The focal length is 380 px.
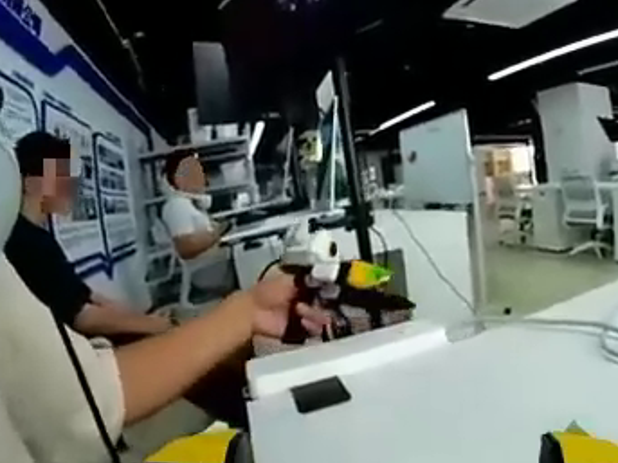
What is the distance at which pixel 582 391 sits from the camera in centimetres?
22.8

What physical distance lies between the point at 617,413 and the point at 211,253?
7.102ft

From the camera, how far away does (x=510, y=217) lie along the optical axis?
4.384 m

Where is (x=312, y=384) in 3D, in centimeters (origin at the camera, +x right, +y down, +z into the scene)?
(-0.1, 15.1, 35.7)

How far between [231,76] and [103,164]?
2744 millimetres

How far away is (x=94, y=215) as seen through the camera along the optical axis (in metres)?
2.870

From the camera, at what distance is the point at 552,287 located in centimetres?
251.4

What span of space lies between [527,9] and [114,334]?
12.271 feet

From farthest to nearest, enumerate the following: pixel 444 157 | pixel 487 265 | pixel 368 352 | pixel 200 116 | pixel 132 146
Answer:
pixel 132 146, pixel 487 265, pixel 444 157, pixel 200 116, pixel 368 352

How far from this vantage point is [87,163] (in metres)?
2.807

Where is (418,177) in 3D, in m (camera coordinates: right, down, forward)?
(0.820, -0.420, 2.776)

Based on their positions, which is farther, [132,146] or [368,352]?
[132,146]

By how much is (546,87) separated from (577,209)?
2548 mm

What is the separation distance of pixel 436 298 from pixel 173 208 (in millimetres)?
1605

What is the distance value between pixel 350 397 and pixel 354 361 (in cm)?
6.2

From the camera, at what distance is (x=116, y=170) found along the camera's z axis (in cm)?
360.8

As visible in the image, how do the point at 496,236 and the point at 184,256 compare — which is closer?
the point at 184,256

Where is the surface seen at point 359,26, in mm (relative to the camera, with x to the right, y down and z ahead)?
(87, -452, 741)

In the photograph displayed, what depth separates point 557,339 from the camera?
330 millimetres

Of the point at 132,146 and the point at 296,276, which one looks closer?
the point at 296,276

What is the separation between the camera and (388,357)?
1.253ft

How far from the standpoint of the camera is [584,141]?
4198 millimetres

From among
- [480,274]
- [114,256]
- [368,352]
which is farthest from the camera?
[114,256]
